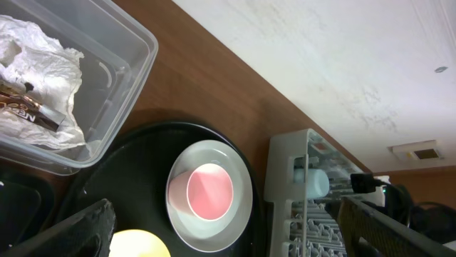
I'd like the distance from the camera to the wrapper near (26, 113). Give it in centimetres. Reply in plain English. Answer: 25.6 cm from the camera.
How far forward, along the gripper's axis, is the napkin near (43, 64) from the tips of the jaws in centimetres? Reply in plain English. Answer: 19.4 cm or so.
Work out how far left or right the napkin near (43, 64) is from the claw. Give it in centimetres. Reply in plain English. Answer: Maybe 21.0 cm left.
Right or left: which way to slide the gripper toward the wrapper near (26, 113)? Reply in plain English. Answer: The answer is left.
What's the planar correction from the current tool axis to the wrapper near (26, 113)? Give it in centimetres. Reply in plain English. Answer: Shift 22.6 cm left and 2.5 cm down.
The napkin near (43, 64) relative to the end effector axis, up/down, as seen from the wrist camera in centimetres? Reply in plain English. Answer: Target offset 2.3 cm up.
